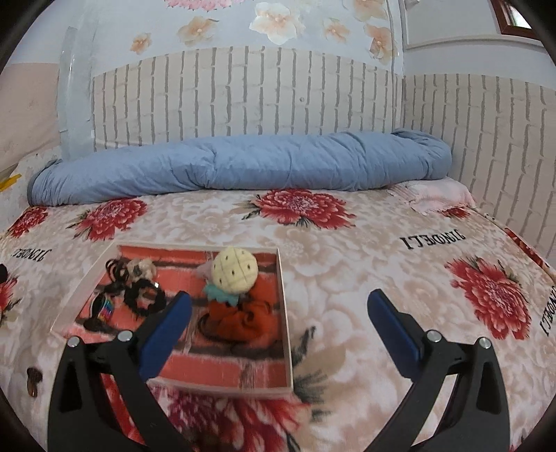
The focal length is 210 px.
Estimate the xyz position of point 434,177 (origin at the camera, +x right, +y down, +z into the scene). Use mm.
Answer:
(646, -212, 697)

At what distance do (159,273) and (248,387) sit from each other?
243 millimetres

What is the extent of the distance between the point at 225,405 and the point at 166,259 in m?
0.279

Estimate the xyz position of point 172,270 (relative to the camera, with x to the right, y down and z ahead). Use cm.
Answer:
(-18.3, 7.3, 33.4)

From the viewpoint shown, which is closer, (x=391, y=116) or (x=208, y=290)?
(x=208, y=290)

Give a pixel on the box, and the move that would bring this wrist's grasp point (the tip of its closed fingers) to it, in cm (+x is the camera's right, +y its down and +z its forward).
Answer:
(283,313), offset (0.5, 7.1, 12.6)

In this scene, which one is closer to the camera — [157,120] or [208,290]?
[208,290]

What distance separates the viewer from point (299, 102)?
961mm

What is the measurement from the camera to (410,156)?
67.7 centimetres

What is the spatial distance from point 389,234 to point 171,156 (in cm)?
69.8

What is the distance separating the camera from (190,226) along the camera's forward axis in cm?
47.0

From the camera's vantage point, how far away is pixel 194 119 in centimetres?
91.2

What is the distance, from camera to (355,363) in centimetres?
20.6

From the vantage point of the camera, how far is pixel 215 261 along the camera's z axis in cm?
25.4

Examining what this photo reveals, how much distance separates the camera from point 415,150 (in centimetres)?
68.7

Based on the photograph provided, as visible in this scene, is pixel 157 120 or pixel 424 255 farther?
pixel 157 120

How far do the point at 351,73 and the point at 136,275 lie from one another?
128.0 cm

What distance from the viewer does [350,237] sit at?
45.1cm
